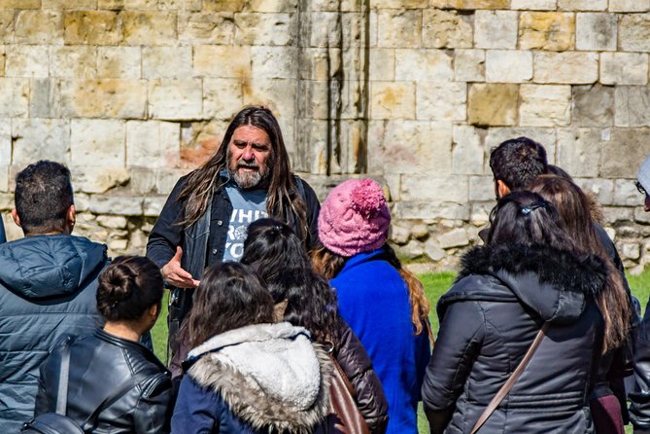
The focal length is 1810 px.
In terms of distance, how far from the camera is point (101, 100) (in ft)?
63.5

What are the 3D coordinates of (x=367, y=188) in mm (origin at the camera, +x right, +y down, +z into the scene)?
(176, -118, 7445)

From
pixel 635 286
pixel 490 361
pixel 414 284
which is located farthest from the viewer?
pixel 635 286

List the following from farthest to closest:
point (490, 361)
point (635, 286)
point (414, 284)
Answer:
point (635, 286), point (414, 284), point (490, 361)

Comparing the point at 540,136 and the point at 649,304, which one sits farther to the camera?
the point at 540,136

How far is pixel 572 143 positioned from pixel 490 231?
12.8 m

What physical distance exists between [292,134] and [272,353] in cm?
1349

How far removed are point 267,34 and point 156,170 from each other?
1.88 meters

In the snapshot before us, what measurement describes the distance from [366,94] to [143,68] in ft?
7.91

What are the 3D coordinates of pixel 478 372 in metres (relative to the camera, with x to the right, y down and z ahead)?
(0.55, 0.56, 6.52)

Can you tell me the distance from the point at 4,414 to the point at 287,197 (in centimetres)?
229

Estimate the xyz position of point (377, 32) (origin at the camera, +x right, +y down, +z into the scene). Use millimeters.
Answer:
(563, -1976, 19419)

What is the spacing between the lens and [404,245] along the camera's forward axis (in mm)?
19457

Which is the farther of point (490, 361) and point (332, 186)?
point (332, 186)

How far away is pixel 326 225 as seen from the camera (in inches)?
299

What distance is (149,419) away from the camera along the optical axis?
20.1 ft

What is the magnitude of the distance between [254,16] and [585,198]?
1192 cm

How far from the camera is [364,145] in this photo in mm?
19558

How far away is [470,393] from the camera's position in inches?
258

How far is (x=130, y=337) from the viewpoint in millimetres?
6379

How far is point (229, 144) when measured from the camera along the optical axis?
901cm

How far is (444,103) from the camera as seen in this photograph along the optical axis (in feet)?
64.0

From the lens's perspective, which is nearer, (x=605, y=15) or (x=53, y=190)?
(x=53, y=190)
